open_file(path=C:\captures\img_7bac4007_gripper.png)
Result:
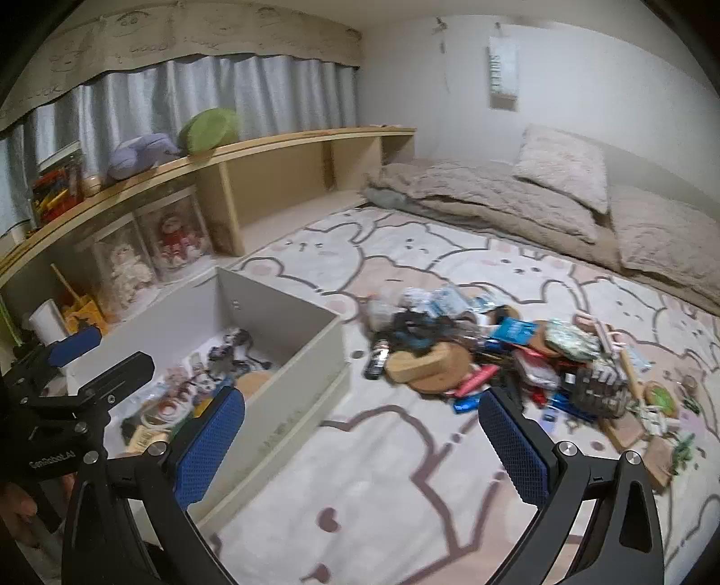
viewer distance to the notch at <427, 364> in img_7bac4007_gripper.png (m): 0.356
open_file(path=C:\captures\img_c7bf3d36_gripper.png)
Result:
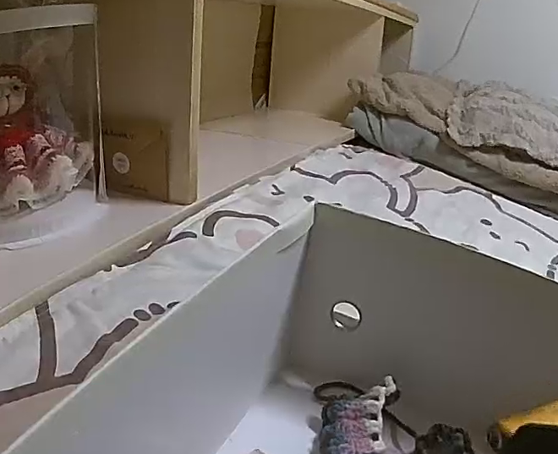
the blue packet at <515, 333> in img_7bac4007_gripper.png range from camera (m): 0.396
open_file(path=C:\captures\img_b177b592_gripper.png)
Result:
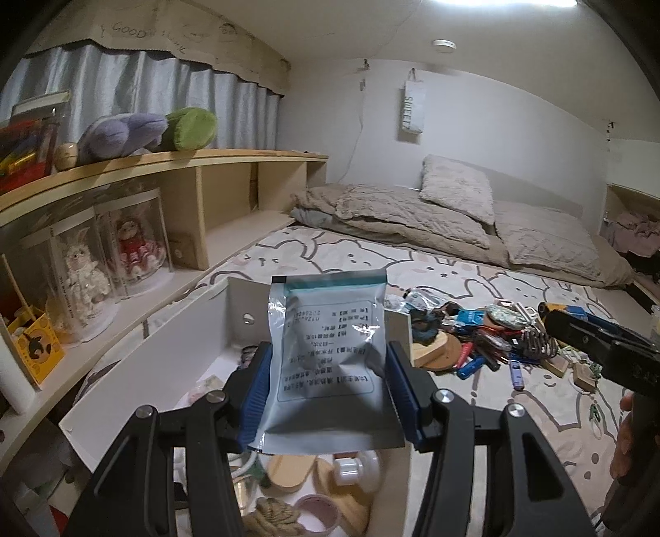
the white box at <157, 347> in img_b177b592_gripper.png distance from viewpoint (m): 0.221
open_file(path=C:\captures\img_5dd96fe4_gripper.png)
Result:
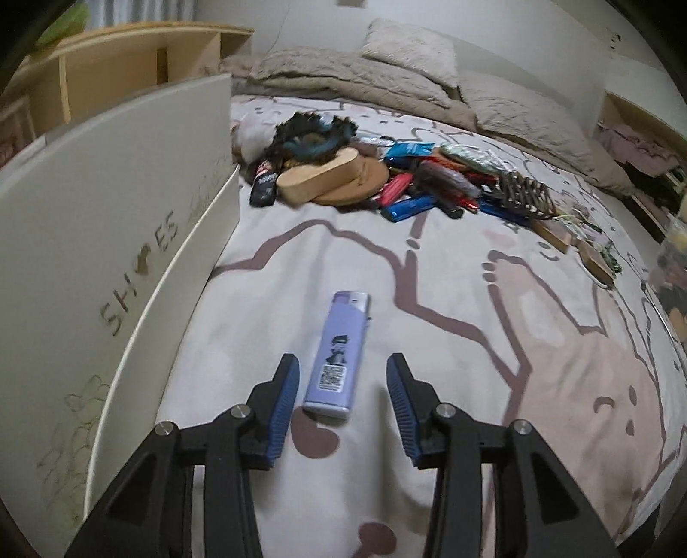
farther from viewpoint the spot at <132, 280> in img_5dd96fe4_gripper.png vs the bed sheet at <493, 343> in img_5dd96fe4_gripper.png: bed sheet at <493, 343> in img_5dd96fe4_gripper.png
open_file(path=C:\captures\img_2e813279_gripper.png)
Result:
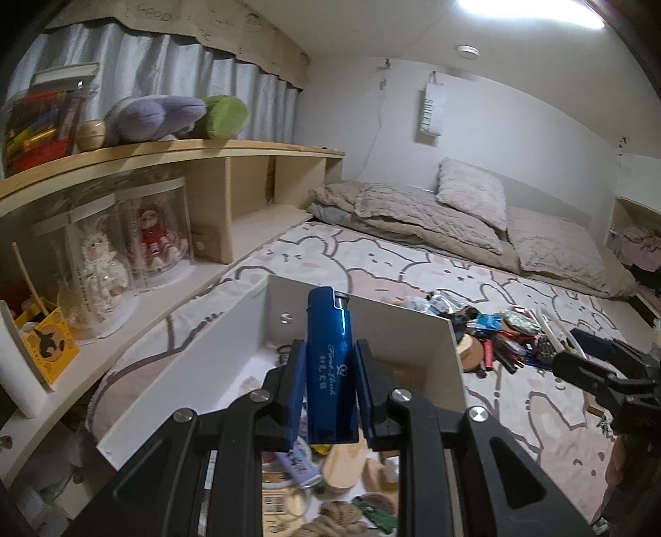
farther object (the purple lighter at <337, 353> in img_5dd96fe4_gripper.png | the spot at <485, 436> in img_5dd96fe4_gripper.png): purple lighter at <337, 353> in img_5dd96fe4_gripper.png
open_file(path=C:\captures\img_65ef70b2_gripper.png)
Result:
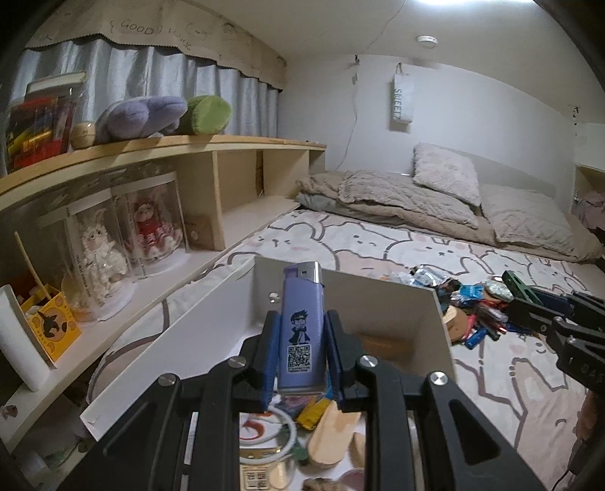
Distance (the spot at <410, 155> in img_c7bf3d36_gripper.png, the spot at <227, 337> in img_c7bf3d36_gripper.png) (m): 0.804
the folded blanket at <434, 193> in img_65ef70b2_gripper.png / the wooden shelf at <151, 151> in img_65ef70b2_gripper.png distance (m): 1.103
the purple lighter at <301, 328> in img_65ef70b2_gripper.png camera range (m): 0.111
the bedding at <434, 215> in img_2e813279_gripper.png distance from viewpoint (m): 0.961
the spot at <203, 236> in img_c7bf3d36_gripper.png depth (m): 0.487
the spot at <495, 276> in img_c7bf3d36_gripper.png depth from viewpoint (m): 0.273
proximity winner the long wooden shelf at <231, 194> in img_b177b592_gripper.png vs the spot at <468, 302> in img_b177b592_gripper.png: spot at <468, 302> in img_b177b592_gripper.png
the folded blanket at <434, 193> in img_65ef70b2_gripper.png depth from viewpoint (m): 0.940
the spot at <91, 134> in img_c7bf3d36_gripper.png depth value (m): 0.492
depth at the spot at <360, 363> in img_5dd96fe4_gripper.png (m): 0.140
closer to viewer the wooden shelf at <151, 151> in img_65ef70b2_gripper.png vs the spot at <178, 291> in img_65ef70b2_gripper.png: wooden shelf at <151, 151> in img_65ef70b2_gripper.png
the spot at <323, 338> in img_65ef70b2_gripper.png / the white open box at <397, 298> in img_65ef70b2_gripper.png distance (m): 0.220
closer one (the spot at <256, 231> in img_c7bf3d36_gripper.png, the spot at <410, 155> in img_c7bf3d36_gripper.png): spot at <256, 231> in img_c7bf3d36_gripper.png
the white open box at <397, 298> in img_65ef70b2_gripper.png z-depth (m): 0.290
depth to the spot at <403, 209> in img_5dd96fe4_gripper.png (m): 0.256
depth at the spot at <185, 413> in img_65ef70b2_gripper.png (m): 0.062
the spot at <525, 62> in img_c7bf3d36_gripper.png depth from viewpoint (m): 1.229
